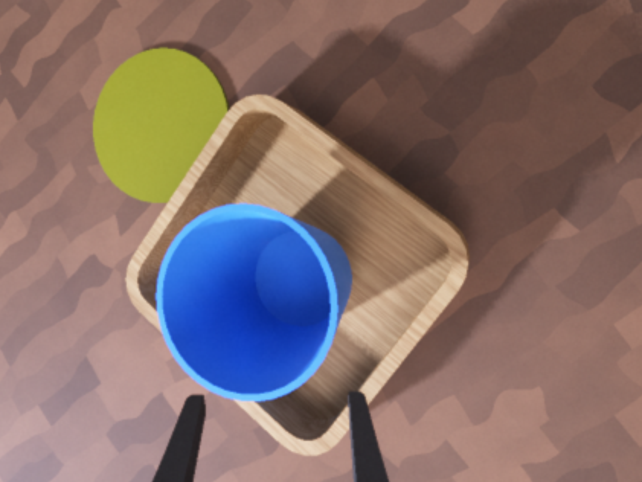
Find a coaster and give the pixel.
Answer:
(156, 121)

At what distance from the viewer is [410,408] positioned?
0.320 m

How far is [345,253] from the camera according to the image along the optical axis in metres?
0.319

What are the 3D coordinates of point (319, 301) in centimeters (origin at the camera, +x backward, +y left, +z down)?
(-32.4, 0.1, 3.4)

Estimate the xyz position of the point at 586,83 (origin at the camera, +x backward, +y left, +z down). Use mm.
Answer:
(-282, -138, -82)

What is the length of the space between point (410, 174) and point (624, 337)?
0.136 m

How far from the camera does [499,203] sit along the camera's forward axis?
0.980ft

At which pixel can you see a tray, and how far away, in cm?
[354, 220], 31.9 cm

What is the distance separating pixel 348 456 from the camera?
333 millimetres

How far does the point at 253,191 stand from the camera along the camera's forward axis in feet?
1.099

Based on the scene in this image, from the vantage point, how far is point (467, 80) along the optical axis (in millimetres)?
298

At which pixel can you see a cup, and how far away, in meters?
[252,301], 0.326 meters

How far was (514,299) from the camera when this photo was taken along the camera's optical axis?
300 mm

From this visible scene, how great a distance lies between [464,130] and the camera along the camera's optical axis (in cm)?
30.1
